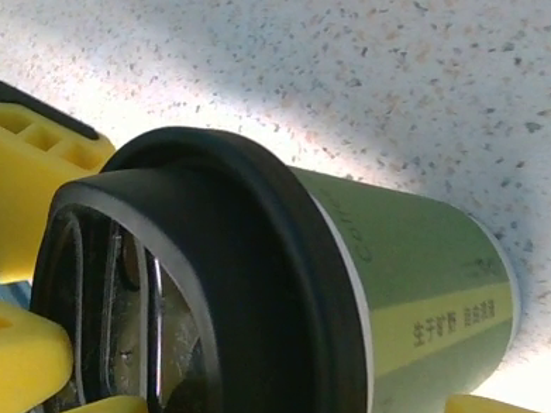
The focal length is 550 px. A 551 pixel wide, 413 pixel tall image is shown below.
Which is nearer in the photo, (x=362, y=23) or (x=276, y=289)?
(x=276, y=289)

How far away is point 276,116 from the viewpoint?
243 mm

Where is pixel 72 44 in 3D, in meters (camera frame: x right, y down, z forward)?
(-0.141, -0.112, 0.386)

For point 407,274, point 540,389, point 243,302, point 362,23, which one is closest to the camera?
point 243,302

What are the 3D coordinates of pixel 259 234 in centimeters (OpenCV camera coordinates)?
(-0.2, 0.5, 8.8)

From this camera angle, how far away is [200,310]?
3.15 inches

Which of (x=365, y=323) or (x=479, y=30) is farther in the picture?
(x=479, y=30)

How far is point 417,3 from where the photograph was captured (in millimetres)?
194

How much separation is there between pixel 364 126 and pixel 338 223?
0.388 ft

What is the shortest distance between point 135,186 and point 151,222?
1.0 cm

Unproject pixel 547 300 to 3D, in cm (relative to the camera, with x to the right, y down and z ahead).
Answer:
(8.1, 2.8, 16.1)

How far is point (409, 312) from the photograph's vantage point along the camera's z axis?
10.2cm

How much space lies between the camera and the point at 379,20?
0.20 m

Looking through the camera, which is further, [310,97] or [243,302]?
[310,97]

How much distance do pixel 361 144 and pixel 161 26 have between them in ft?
0.51

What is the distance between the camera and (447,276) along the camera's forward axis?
0.12 meters

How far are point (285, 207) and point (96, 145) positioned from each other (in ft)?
0.31

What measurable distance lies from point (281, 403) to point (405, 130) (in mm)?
136

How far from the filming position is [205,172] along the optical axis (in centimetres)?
10.1

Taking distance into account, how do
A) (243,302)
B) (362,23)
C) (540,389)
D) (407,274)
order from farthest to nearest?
(362,23) → (540,389) → (407,274) → (243,302)

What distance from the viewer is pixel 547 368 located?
160 mm

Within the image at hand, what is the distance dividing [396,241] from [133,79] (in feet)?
0.84

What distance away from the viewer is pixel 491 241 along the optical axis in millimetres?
163
